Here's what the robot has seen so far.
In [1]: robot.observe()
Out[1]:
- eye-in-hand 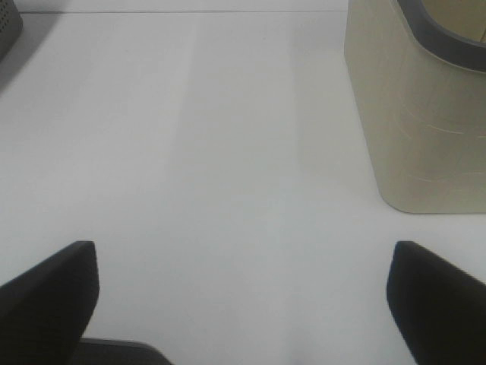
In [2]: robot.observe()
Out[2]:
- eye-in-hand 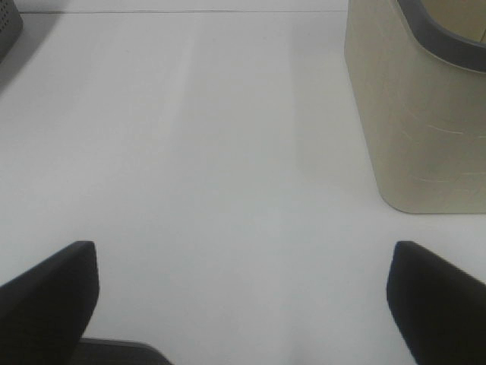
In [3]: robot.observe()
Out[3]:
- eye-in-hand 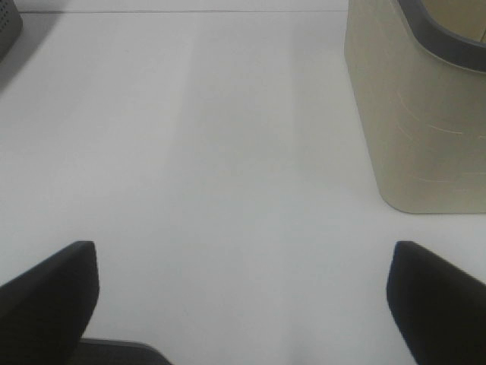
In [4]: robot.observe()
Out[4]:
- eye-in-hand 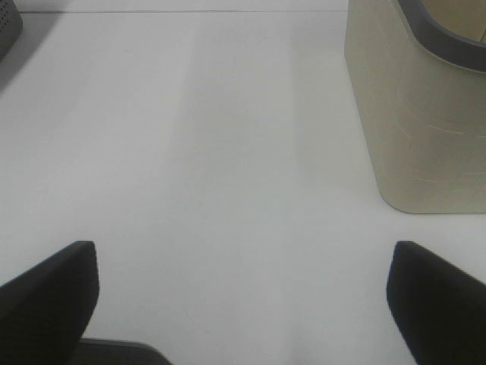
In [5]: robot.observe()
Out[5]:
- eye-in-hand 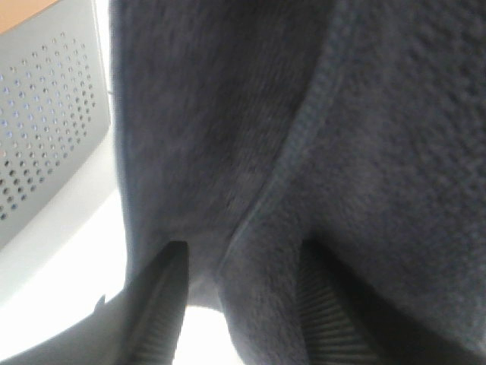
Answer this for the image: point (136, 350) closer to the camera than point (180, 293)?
yes

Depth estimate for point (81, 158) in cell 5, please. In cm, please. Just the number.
38.6

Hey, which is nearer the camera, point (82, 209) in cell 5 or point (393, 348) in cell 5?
point (393, 348) in cell 5

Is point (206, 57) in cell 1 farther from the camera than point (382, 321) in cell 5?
yes

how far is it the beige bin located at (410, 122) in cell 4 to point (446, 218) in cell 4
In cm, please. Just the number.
13.4

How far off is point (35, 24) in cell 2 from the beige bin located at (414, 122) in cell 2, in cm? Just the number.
69.8

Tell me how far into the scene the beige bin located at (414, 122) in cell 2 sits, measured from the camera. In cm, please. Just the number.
31.7

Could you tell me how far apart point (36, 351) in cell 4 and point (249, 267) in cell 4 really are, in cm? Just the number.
29.5

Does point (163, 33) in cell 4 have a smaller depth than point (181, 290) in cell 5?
no

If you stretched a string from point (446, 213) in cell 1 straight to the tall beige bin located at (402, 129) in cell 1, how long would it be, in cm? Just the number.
12.2

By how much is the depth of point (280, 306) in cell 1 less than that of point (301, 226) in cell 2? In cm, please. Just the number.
5.2

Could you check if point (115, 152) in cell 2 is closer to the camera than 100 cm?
yes

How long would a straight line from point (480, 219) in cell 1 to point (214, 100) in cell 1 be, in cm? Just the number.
35.1

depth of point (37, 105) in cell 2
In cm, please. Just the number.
55.5

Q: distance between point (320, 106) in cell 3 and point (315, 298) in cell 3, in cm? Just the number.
26.7

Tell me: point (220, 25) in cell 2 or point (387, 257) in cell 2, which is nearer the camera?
point (387, 257) in cell 2

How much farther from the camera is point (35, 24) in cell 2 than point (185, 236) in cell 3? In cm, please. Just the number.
31.4

